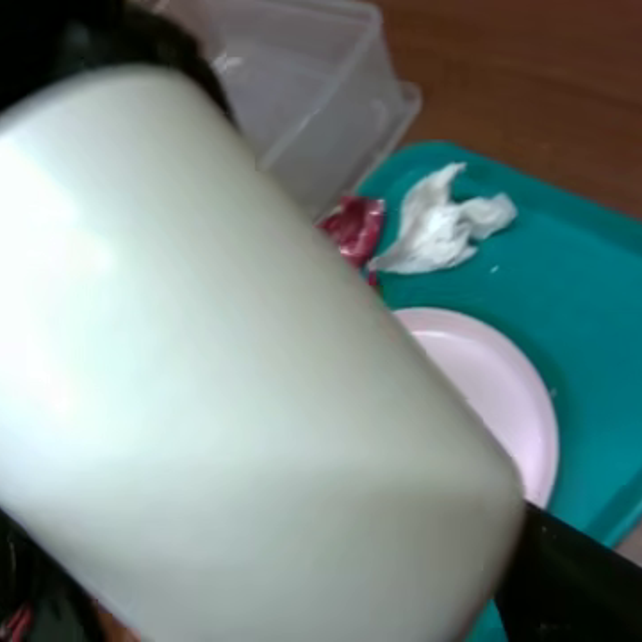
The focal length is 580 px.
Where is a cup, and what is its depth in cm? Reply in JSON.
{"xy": [186, 339], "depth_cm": 6.8}
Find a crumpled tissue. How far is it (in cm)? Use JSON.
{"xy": [443, 214], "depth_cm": 42.3}
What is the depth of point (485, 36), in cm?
51.9
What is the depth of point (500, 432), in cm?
36.7
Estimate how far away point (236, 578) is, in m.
0.070
